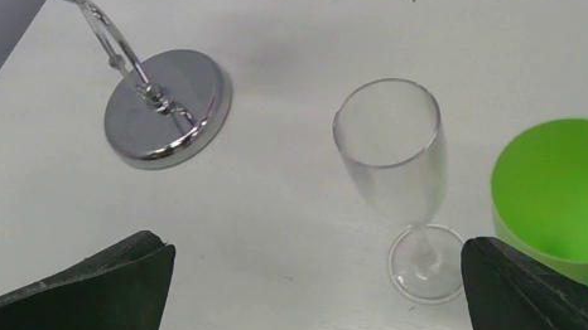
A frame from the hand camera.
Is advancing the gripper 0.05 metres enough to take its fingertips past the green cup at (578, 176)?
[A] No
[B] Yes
[A]
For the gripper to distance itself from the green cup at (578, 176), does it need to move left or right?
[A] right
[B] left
[B]
